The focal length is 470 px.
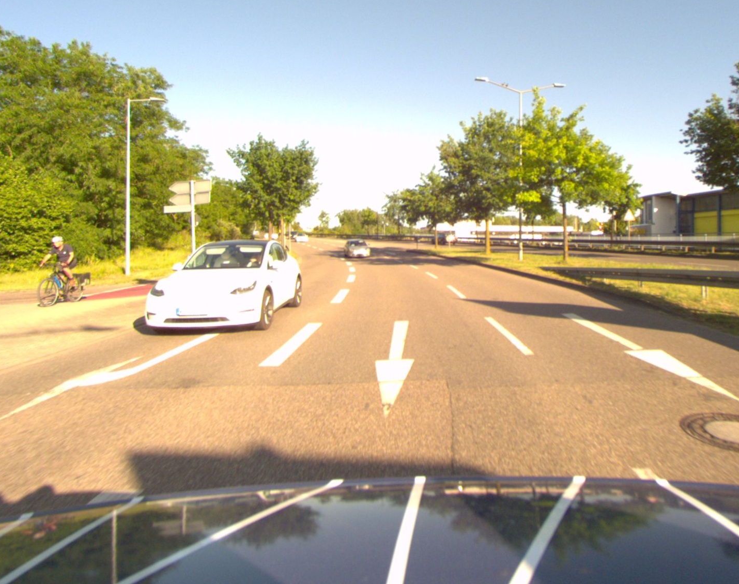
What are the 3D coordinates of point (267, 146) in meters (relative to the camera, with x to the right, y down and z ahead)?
(-6.18, -9.18, 29.68)

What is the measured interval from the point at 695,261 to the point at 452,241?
33.0m

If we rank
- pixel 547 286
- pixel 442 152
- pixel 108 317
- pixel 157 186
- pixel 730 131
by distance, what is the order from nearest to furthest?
pixel 108 317 < pixel 547 286 < pixel 730 131 < pixel 442 152 < pixel 157 186

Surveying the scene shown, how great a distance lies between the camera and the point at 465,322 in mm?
9022

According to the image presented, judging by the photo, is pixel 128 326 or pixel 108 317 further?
pixel 108 317

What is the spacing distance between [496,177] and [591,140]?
39.7ft

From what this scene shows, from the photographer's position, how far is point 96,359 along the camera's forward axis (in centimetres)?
760

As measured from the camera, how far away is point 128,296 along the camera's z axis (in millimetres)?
16917

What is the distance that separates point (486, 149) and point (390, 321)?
21.1 m

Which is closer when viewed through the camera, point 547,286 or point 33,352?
point 33,352

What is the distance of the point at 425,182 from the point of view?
43.3m

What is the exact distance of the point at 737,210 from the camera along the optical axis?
122 ft

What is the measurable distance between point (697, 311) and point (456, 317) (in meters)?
4.56

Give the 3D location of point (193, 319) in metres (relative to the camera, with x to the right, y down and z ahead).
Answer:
(-2.69, 0.39, 7.87)

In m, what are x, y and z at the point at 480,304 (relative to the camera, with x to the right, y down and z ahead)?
(2.83, 0.29, 11.46)

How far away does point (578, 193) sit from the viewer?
60.7 feet

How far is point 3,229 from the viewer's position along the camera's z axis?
72.7 feet

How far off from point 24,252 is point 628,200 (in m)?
35.0

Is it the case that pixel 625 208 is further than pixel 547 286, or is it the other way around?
pixel 625 208

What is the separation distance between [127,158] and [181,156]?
9.38 metres

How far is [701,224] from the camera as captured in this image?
136 feet

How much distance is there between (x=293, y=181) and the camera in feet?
90.0

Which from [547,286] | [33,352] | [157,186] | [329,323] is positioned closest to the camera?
[33,352]
